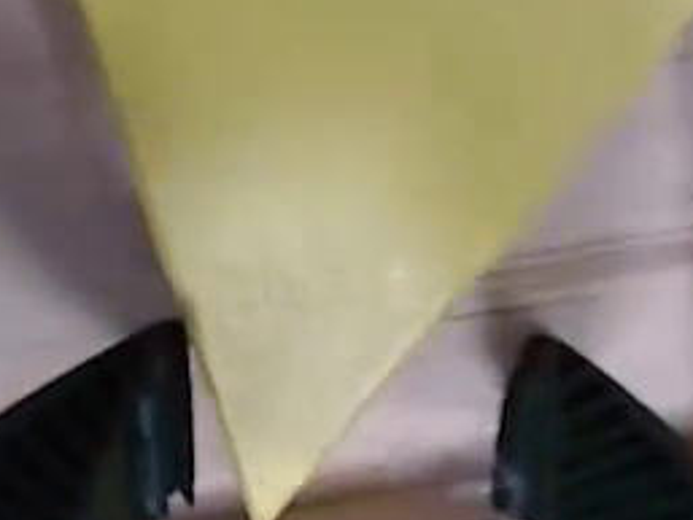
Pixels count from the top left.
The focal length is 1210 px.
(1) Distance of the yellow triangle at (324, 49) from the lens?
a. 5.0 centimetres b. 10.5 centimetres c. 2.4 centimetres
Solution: b
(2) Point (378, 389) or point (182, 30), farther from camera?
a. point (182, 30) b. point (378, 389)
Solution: b
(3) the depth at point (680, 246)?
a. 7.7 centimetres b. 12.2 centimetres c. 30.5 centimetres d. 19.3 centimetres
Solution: b
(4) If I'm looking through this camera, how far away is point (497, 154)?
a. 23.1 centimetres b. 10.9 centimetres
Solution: b
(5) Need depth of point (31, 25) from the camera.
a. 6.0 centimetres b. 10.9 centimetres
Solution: b
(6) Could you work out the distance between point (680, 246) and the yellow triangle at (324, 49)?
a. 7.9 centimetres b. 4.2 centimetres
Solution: b
